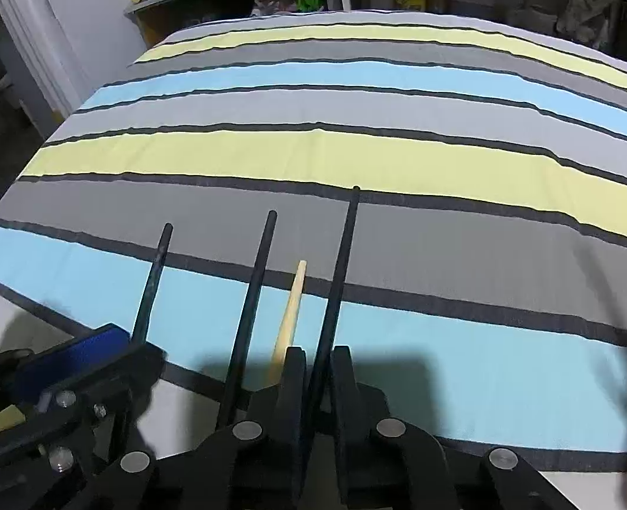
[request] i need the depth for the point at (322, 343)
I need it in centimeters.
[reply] 13.0
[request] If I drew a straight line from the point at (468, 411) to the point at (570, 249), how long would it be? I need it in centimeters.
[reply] 8.7
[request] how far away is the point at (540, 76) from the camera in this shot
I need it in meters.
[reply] 0.224
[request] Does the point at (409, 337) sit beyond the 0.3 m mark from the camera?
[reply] No
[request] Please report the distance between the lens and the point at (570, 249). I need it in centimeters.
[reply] 13.2
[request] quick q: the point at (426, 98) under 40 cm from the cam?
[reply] Yes
